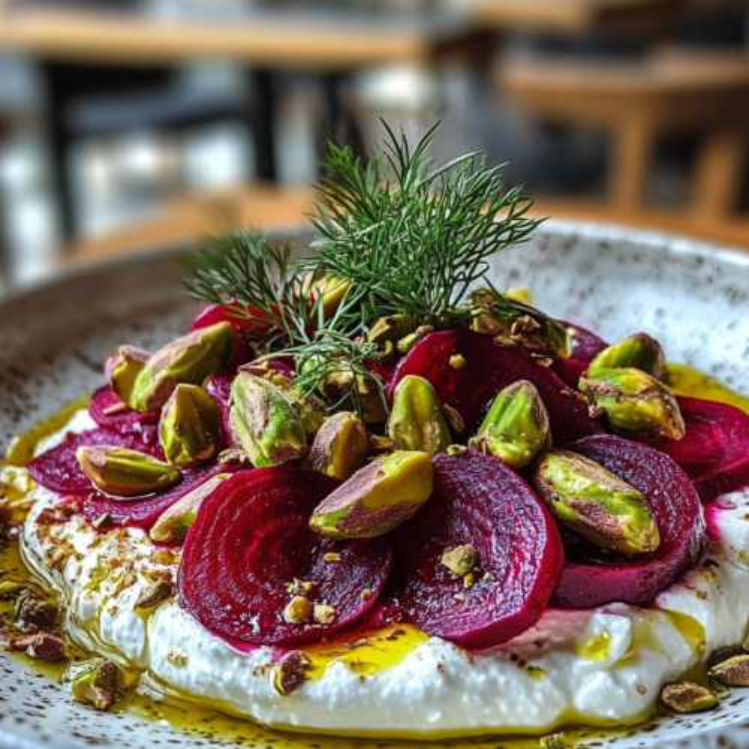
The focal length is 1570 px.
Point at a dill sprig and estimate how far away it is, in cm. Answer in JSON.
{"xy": [370, 253], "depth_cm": 27.7}
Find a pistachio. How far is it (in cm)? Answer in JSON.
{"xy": [376, 498], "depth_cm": 24.1}
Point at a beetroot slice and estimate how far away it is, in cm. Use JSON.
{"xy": [492, 381], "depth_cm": 26.9}
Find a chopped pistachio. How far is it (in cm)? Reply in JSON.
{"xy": [688, 697], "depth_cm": 23.3}
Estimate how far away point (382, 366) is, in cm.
27.4
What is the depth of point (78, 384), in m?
0.341
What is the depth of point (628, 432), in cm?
26.6
